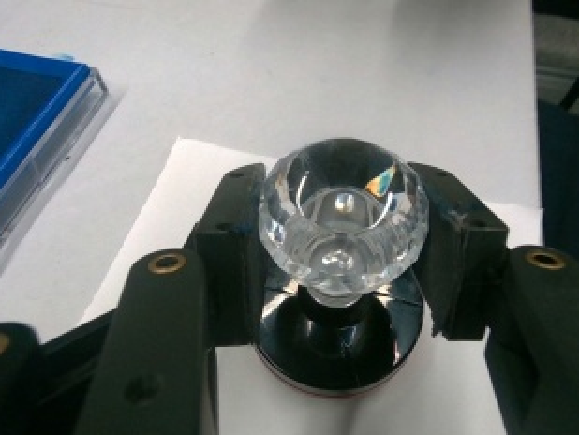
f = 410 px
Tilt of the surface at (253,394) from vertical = 89°
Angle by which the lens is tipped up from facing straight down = 31°
